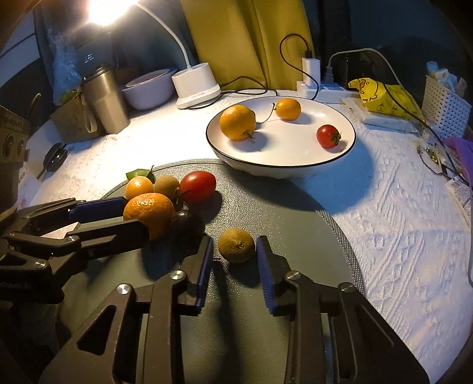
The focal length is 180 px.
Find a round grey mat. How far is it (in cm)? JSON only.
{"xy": [281, 213], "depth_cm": 14.6}
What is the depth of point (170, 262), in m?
0.131
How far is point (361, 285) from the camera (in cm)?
9.2
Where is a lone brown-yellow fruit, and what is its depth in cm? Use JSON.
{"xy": [236, 244], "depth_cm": 11.1}
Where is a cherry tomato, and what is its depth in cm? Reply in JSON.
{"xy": [328, 135], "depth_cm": 16.9}
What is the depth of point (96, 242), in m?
0.075
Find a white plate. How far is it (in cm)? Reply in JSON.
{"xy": [291, 140], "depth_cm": 20.6}
